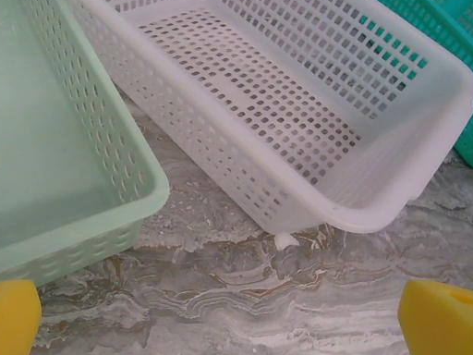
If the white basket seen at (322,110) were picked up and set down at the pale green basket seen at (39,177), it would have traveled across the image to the left.
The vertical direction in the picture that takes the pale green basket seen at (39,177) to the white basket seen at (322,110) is up.
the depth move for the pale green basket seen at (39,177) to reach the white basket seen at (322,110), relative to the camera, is farther
